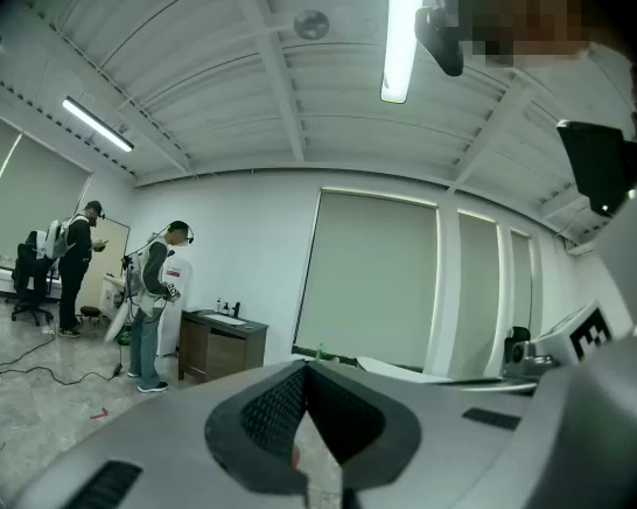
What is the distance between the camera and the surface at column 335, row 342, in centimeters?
~183 centimeters

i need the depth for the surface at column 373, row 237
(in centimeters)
~209 centimeters

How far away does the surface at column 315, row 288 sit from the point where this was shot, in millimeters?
~2004 millimeters

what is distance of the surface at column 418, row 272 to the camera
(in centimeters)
~193 centimeters

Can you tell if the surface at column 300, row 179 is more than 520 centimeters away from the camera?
no

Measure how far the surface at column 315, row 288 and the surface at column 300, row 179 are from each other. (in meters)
~1.44 meters

